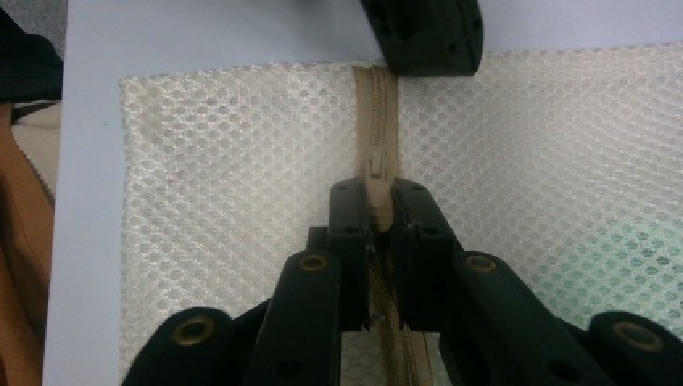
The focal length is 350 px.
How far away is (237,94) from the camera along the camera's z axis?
11.9cm

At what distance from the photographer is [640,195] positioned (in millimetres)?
116

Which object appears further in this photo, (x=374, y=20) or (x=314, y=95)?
(x=314, y=95)

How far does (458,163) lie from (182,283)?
97 millimetres

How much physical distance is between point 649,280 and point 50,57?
0.414 metres

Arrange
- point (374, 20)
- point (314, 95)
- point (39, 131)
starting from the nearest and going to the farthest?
point (374, 20)
point (314, 95)
point (39, 131)

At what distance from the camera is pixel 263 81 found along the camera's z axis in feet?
0.397

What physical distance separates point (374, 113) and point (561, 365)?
0.090 metres

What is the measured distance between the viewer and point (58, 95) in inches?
9.20

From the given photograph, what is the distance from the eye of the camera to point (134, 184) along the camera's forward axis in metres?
0.113

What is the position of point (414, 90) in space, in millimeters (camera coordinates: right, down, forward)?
(26, -36, 124)

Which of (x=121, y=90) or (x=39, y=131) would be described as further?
(x=39, y=131)

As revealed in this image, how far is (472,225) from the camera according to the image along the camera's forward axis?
0.115 m

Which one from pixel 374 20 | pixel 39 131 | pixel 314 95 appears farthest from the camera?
pixel 39 131

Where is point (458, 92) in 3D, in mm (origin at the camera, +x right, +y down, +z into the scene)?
(42, -36, 124)

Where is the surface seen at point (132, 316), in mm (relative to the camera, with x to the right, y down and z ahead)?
(-64, 38, 106)

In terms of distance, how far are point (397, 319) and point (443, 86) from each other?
8.2cm

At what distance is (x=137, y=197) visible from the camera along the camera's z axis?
0.113 metres

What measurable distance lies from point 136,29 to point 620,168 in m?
0.178

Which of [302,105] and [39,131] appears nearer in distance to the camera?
[302,105]

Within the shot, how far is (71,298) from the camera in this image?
0.107m

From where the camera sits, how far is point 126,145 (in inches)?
4.58

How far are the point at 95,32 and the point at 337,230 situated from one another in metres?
0.121
